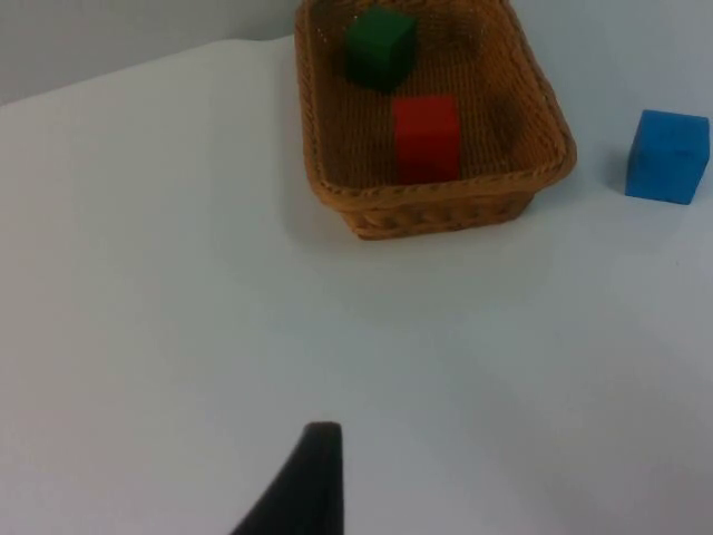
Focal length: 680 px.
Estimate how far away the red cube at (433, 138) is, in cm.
51.8
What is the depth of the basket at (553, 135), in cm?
52.3
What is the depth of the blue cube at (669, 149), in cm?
52.4
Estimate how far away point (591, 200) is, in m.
0.552
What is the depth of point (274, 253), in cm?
53.3
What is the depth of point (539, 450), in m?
0.418
